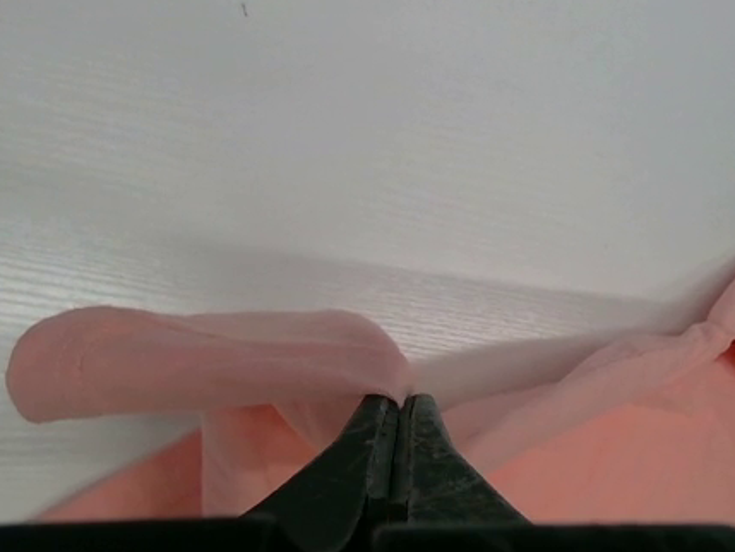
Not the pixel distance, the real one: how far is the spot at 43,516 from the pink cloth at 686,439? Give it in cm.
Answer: 34.4 cm
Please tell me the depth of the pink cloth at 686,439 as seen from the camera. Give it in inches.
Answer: 15.2 in
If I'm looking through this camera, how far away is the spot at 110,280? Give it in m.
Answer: 0.298 m
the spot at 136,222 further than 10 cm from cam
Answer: yes
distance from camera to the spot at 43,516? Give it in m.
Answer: 0.278 m
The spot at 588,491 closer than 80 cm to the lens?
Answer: yes
